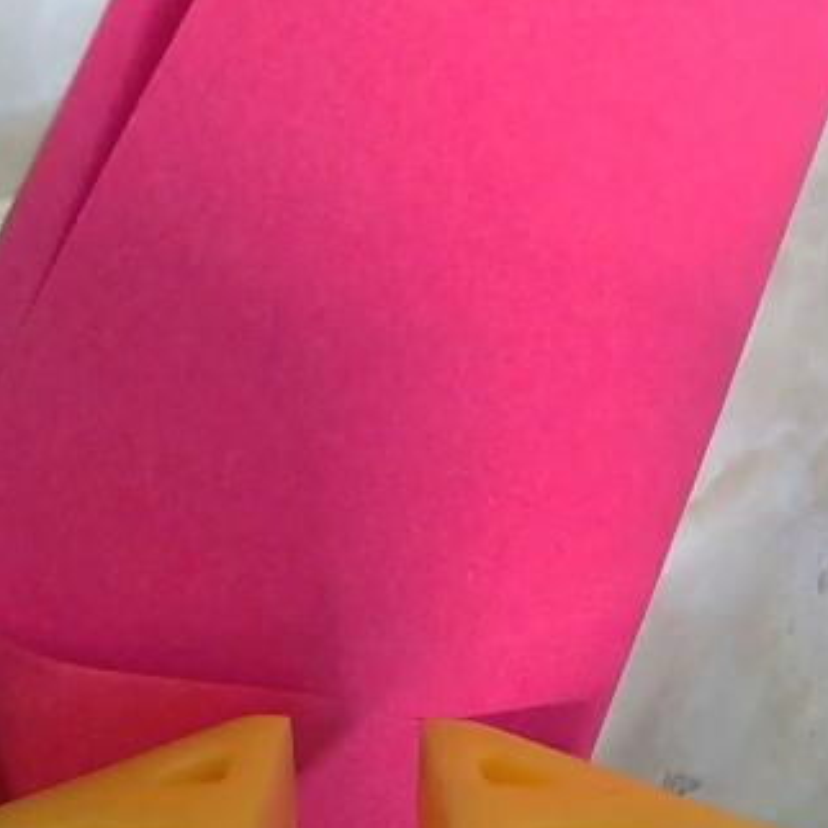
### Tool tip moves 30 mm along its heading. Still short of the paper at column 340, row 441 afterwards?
no

